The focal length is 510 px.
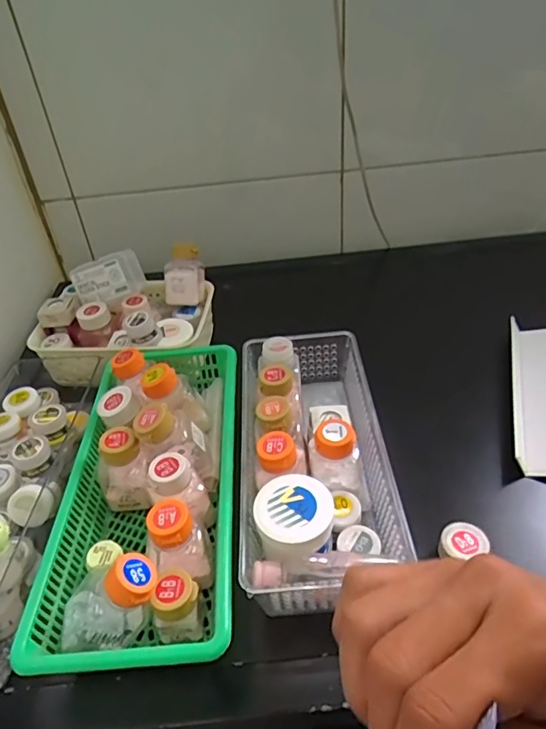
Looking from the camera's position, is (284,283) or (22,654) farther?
(284,283)

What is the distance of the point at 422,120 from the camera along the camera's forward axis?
908 mm

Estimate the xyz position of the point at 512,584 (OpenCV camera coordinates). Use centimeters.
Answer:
(9.1, 8.4, 19.4)

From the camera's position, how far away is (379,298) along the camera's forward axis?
2.501ft

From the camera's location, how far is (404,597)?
0.711ft

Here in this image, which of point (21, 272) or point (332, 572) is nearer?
point (332, 572)

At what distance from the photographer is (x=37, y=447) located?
0.43 metres

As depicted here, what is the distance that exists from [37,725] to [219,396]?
27.9cm

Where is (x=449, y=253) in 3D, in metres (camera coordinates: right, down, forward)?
(0.259, -0.163, 0.746)

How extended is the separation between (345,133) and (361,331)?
0.896 feet

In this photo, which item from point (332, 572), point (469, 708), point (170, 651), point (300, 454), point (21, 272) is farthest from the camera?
point (21, 272)

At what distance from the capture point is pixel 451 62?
0.63 meters

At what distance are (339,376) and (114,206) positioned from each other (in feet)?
1.43

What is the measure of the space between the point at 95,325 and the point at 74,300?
0.05m

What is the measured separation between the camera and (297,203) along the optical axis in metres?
0.74

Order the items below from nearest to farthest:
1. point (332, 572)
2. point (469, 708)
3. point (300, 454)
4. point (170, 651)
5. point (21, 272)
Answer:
point (469, 708) < point (170, 651) < point (332, 572) < point (300, 454) < point (21, 272)

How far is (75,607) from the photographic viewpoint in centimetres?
34.3

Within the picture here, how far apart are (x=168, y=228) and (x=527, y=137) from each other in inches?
23.53

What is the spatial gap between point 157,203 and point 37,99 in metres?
0.19

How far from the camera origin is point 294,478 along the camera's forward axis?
14.55 inches

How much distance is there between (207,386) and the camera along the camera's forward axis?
0.53 meters

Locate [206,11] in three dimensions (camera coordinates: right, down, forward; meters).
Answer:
(-0.102, -0.543, 0.783)

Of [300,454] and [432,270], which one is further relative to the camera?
[432,270]
